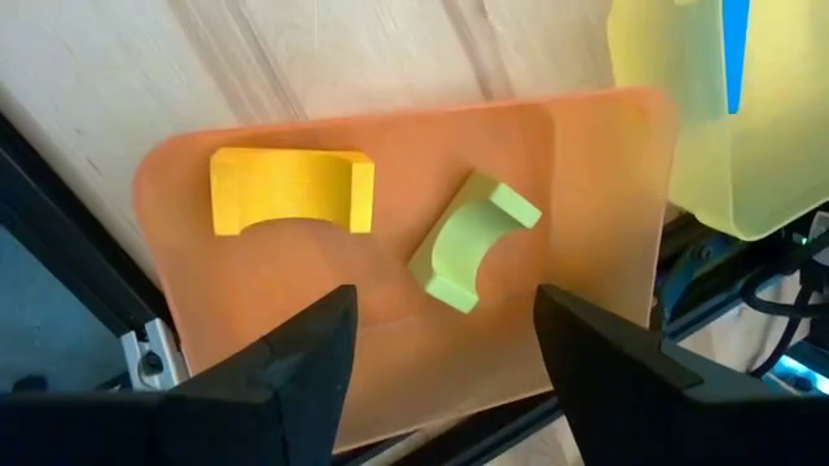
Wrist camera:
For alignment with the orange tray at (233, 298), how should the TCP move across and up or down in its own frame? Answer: left by 3.7 inches, then down by 1.7 inches
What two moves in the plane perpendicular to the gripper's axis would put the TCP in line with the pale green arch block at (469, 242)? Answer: right by 0.7 inches, then down by 0.9 inches
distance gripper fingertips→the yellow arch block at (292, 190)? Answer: 3.6 inches
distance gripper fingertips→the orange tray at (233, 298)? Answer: 5.1 inches
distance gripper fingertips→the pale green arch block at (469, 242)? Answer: 4.0 inches
